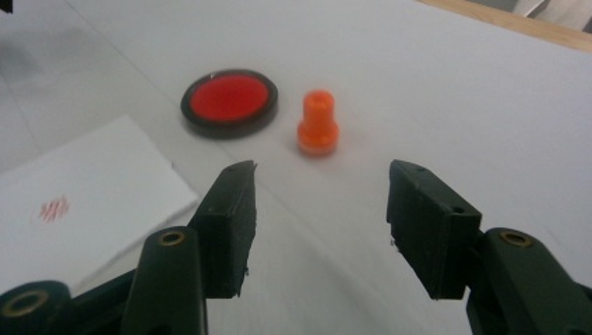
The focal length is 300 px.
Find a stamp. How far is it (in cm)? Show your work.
Location: (319, 124)
Opposite edges: (299, 123), (337, 123)
Size in pixels = 337 - 299 = 38 px
Physical size ≈ 2.4 cm
Distance = focal length * physical size / size in pixels = 300 * 2.4 / 38 = 18.9 cm
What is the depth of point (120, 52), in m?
0.290
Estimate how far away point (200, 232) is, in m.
0.070
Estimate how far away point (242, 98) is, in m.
0.215
